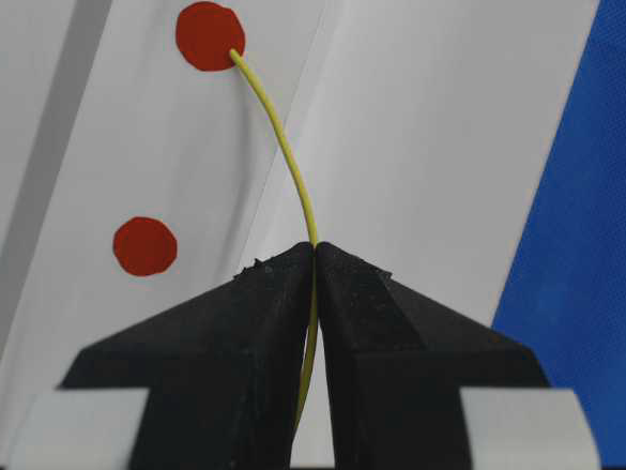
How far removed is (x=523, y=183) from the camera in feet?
0.757

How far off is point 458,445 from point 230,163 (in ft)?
0.433

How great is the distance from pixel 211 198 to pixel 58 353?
0.059 m

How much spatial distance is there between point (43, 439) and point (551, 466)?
0.159 feet

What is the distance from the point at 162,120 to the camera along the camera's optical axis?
0.596ft

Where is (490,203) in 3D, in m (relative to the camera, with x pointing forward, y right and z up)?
(0.230, 0.060, 0.010)

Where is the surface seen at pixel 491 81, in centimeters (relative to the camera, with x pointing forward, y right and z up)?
(22.5, 5.9, 5.1)

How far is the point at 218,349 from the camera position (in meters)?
0.078

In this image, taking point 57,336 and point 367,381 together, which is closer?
point 367,381

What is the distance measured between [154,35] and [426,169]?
9.6 centimetres

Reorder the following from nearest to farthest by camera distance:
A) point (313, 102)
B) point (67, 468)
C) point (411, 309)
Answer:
point (67, 468) → point (411, 309) → point (313, 102)

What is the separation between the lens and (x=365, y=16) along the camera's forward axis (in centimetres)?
21.5

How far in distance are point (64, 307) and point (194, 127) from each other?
0.196 ft

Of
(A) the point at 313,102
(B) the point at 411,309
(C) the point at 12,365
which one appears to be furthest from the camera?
(A) the point at 313,102

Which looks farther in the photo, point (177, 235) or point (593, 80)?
point (593, 80)

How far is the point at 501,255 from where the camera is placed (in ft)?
0.761

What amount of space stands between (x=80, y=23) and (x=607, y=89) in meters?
0.171

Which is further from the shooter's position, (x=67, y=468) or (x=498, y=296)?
(x=498, y=296)

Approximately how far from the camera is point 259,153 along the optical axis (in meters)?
0.187

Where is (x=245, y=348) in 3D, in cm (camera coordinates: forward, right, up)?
(7.8, -0.8, -1.3)

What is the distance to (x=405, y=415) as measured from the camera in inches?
2.72

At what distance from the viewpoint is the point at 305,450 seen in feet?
0.737

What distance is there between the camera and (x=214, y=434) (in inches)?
2.58
